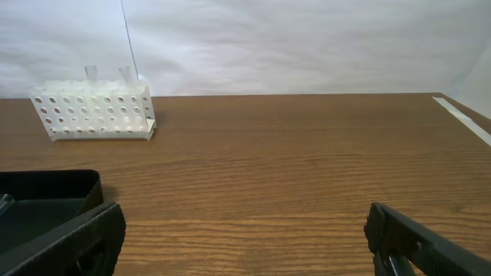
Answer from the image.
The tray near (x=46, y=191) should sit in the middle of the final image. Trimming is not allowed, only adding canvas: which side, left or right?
Left

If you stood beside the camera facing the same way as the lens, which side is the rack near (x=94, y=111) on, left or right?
Left

